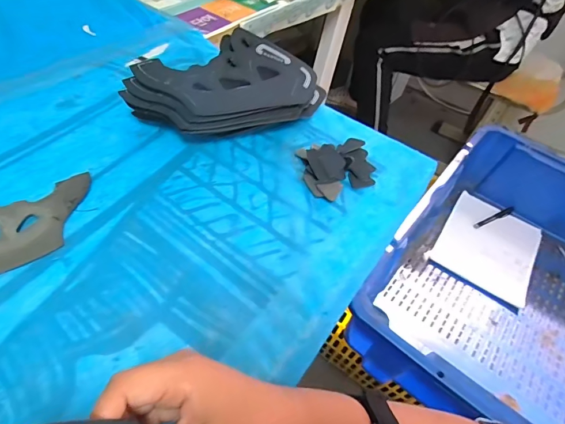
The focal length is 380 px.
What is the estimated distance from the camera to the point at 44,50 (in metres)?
0.556

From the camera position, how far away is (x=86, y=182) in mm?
390

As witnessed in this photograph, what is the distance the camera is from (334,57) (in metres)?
1.234

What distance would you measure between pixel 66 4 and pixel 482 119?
1.498 meters

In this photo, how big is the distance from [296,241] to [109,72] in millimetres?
383

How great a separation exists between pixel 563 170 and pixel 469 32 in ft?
2.220

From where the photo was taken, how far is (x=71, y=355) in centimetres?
27.5

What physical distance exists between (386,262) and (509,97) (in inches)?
46.37

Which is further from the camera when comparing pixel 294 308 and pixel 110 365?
pixel 294 308

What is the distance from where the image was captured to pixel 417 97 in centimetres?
222.6

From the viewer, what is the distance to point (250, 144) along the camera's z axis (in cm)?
47.0

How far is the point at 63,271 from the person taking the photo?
31.8cm

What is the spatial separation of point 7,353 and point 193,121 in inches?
10.82

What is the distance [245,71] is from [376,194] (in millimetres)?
218

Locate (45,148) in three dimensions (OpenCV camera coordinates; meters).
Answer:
(-0.271, -0.073, 0.413)

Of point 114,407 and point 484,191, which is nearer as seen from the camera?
point 114,407

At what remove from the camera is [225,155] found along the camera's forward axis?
452mm

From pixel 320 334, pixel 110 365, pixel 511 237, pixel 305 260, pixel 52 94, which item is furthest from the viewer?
pixel 511 237

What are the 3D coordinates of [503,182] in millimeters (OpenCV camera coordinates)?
(558, -74, 1034)

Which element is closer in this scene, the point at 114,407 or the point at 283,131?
the point at 114,407

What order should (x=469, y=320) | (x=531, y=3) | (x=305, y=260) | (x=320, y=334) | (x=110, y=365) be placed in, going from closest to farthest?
(x=110, y=365) < (x=320, y=334) < (x=305, y=260) < (x=469, y=320) < (x=531, y=3)

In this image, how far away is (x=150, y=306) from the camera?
1.021 ft

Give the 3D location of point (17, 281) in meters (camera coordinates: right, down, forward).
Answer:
(-0.227, 0.060, 0.307)
